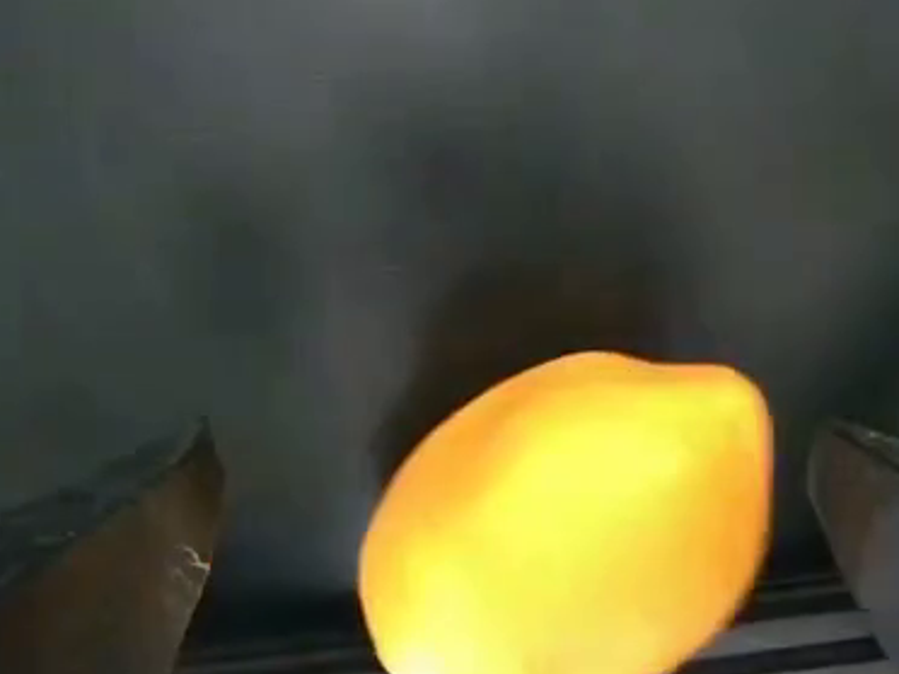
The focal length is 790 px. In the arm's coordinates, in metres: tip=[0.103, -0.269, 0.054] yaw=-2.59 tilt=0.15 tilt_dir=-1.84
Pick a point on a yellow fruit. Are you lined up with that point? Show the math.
Yellow fruit: pixel (566, 539)
Where the gripper would land: (464, 328)
Gap right in the picture ≈ 0.011 m
Gap up in the picture ≈ -0.026 m
Picture right, in the arm's axes = (cos(yaw), sin(yaw)) = (cos(-2.59), sin(-2.59)) = (-0.852, -0.524)
Picture up, in the arm's axes = (-sin(yaw), cos(yaw)) = (0.524, -0.852)
Move = gap right × picture right + gap up × picture up = 0.011 × (-0.852, -0.524) + (-0.026) × (0.524, -0.852) = (-0.023, 0.016) m
Goal = tip + move = (0.103, -0.269) + (-0.023, 0.016) = (0.080, -0.253) m
Distance to move = √((-0.023)² + 0.016²) = 0.028 m
Lined up (within 0.02 m)? 0.028 ≥ 0.02, so no
